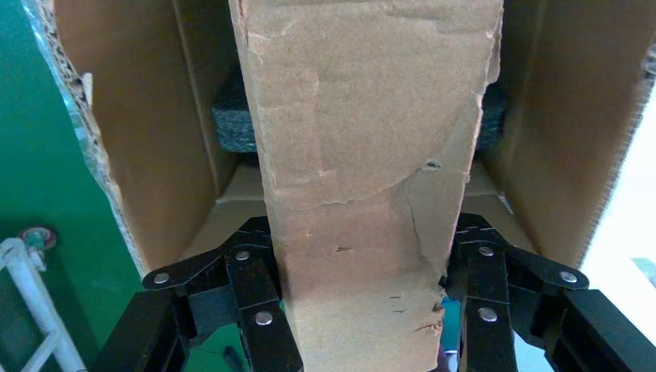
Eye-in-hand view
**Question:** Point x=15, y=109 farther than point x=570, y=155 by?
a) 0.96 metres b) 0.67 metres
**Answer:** b)

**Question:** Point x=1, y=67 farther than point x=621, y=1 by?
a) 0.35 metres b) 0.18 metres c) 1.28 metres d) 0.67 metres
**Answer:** d)

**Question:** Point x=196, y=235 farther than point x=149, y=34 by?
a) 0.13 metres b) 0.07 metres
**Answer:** b)

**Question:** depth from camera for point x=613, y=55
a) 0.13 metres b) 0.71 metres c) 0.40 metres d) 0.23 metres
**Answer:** d)

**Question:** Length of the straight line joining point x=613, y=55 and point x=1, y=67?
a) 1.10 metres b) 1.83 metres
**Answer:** a)

